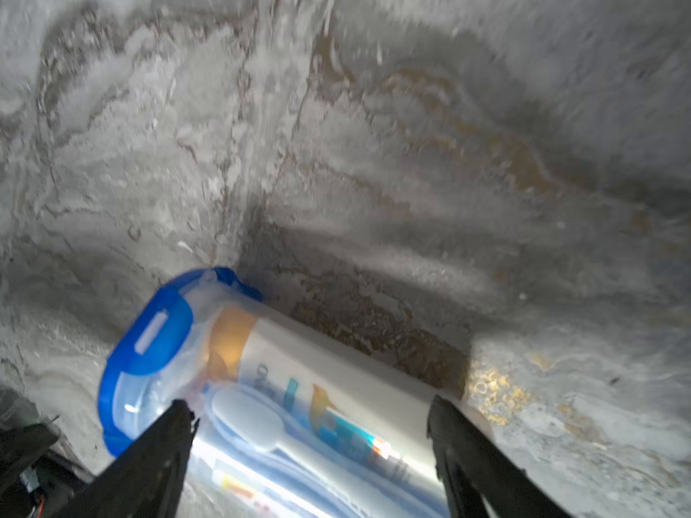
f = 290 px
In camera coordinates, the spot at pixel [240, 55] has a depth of 15 cm.
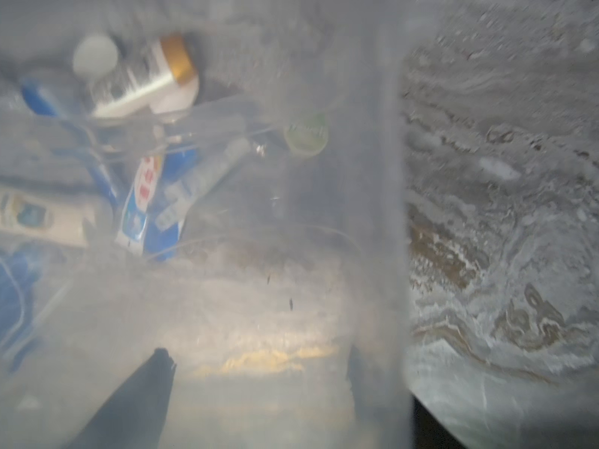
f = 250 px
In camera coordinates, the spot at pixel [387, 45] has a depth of 23 cm.
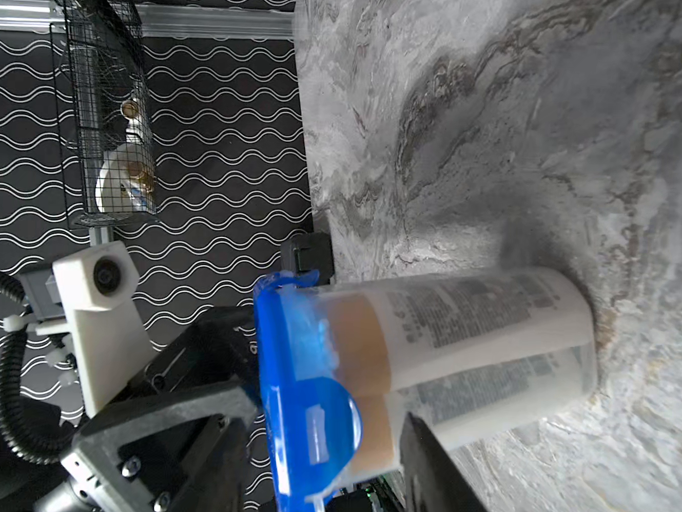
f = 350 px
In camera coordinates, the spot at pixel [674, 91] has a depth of 12 cm.
